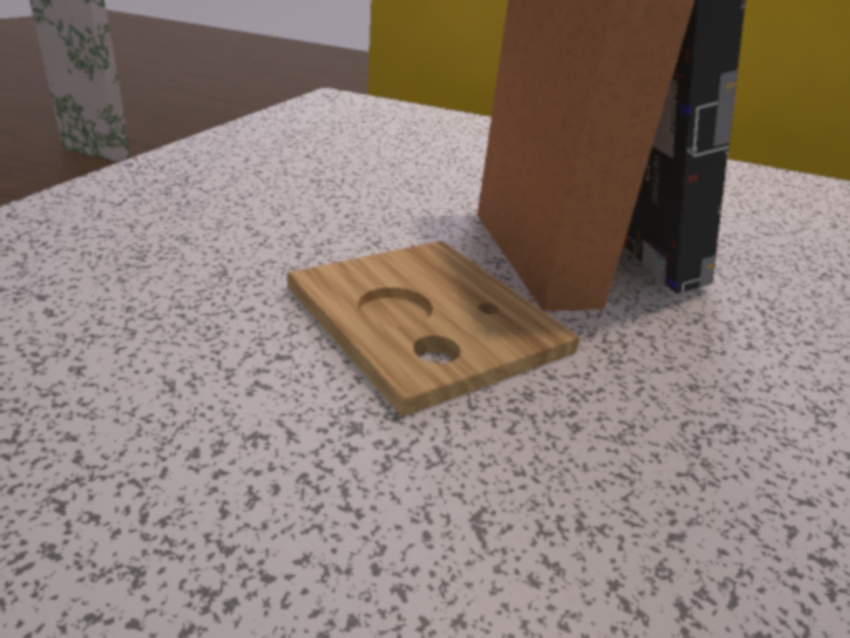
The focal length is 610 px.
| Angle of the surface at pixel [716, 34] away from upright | 0° |
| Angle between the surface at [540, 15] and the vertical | 0° |
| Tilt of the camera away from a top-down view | 58° |
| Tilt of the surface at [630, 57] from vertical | 0° |
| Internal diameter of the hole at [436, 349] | 2 cm |
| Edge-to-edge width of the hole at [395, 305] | 3 cm |
